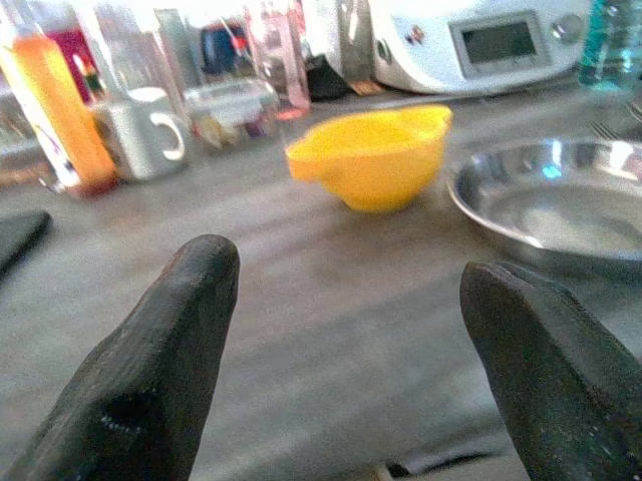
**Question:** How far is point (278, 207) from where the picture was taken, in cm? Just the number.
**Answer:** 34.9

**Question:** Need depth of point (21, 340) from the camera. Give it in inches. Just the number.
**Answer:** 9.5

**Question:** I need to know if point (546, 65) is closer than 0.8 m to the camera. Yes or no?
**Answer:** Yes

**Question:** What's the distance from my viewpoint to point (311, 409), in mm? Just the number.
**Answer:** 171

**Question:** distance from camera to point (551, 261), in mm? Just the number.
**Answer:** 206

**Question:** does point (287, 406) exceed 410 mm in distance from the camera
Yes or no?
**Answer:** No

